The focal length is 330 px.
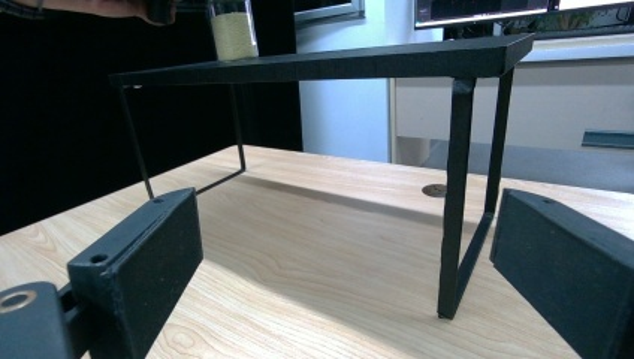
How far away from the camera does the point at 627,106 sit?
3.832 feet

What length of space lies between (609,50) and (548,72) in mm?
179

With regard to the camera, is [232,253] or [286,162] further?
[286,162]

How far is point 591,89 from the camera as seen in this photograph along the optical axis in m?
1.205

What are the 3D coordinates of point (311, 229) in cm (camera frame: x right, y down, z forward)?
(-0.5, 5.5, 35.4)

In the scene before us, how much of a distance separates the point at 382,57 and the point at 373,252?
0.606ft

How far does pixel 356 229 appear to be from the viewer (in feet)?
1.141

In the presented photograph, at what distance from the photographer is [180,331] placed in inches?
9.30

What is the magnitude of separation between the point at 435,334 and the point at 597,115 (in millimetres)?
1452

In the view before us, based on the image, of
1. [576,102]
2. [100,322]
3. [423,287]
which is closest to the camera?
[100,322]

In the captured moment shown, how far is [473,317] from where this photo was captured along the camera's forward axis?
0.750ft

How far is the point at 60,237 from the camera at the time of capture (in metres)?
0.387

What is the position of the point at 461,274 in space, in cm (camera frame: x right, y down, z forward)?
(11.6, 7.7, 26.0)

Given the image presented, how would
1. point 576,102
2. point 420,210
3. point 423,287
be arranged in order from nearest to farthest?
point 423,287 < point 420,210 < point 576,102

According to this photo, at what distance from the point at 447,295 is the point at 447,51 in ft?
0.512

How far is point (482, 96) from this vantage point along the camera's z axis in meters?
1.445

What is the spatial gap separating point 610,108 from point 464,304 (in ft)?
4.634

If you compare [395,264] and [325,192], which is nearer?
[395,264]

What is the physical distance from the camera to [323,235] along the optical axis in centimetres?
34.1

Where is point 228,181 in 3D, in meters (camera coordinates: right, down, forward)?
(-0.142, 0.004, 0.523)

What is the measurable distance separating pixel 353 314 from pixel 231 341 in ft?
0.290

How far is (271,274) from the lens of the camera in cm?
28.8

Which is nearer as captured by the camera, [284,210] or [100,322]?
[100,322]
